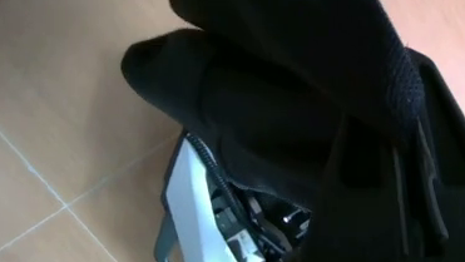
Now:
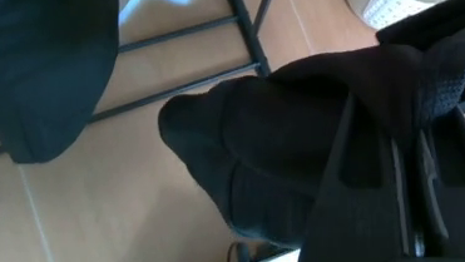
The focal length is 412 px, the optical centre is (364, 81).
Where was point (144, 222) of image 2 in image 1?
[95, 91]
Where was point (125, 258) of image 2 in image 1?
[87, 129]
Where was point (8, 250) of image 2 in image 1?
out of view
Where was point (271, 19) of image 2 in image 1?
out of view
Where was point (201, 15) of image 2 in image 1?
out of view
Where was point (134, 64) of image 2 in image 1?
out of view
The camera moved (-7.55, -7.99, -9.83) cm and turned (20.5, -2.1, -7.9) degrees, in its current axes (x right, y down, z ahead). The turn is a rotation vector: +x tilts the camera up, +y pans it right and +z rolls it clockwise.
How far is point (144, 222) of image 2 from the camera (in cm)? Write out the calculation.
Same point in image 1: (95, 91)
Lens distortion: small
Without the rotation = (95, 91) rotated by (-20.5, 2.1, 7.9) degrees = (92, 205)
Parallax in x = 92 - 144 = -52 px
Pixels from centre = 92 - 364 = -272 px
Depth = (focal length · move right - pixels from centre · move ahead) / parallax = (412 · (-7.55) - (-272) · (-9.83)) / (-52) = (-3110.6 - 2673.76) / (-52) = -5784.36 / (-52) = 111.2 cm
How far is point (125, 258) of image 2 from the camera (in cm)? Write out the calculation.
Same point in image 1: (87, 129)
Lens distortion: small
Without the rotation = (87, 129) rotated by (-20.5, 2.1, 7.9) degrees = (69, 245)
Parallax in x = 69 - 125 = -56 px
Pixels from centre = 69 - 364 = -295 px
Depth = (focal length · move right - pixels from centre · move ahead) / parallax = (412 · (-7.55) - (-295) · (-9.83)) / (-56) = (-3110.6 - 2899.85) / (-56) = -6010.45 / (-56) = 107.3 cm
